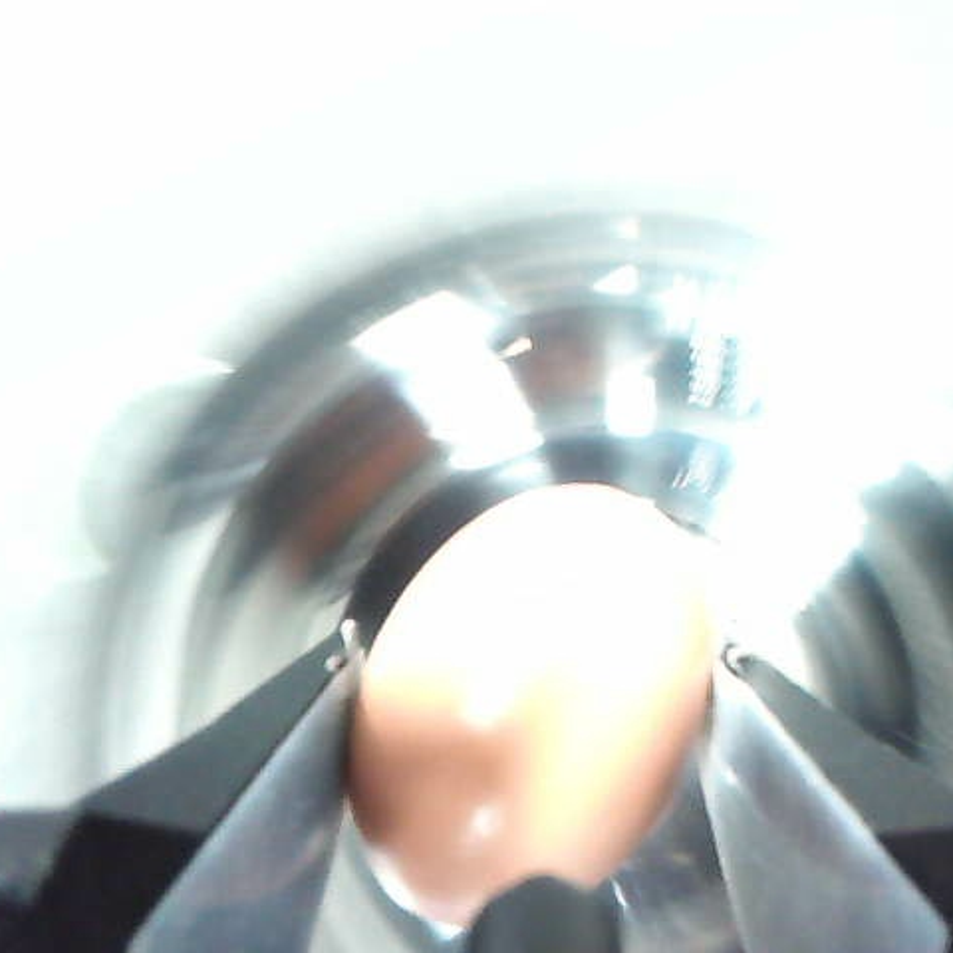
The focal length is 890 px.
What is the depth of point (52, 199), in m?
0.42
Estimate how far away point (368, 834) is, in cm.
11.5
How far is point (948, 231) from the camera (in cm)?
35.7
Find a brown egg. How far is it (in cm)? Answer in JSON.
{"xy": [535, 689], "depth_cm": 10.9}
